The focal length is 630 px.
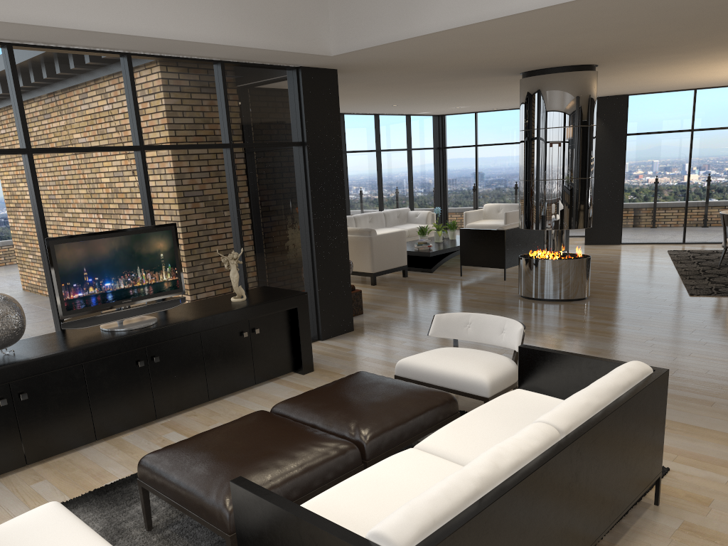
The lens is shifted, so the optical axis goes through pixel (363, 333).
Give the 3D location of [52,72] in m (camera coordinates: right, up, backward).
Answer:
(-2.25, 1.88, -4.53)

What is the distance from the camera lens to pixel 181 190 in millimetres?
5390

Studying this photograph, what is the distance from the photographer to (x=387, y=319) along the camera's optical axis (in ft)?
24.5

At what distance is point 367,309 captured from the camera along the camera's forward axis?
803 centimetres

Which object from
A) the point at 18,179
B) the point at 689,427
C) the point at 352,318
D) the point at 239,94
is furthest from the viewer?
the point at 352,318

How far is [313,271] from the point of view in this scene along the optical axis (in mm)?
6537

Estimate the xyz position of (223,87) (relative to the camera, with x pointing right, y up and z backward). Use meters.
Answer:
(-1.23, 2.14, -5.48)

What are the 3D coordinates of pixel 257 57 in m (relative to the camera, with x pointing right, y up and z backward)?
(-0.92, 2.37, -5.41)

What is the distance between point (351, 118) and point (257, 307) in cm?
798

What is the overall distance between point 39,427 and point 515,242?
715 centimetres

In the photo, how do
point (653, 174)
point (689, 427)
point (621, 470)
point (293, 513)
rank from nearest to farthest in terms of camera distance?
point (293, 513) < point (621, 470) < point (689, 427) < point (653, 174)

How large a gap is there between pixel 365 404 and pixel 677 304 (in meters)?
5.31

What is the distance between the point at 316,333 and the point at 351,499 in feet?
14.0

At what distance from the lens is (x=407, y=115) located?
1321cm

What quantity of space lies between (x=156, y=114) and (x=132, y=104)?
0.22 meters

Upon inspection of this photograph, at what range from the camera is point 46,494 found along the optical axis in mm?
3775

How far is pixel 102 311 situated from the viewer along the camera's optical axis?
15.1 feet

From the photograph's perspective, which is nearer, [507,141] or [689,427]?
[689,427]

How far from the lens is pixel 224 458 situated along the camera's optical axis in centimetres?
302

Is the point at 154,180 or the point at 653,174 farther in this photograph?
the point at 653,174

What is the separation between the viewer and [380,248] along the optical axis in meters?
9.53

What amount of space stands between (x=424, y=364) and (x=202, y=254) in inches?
95.5
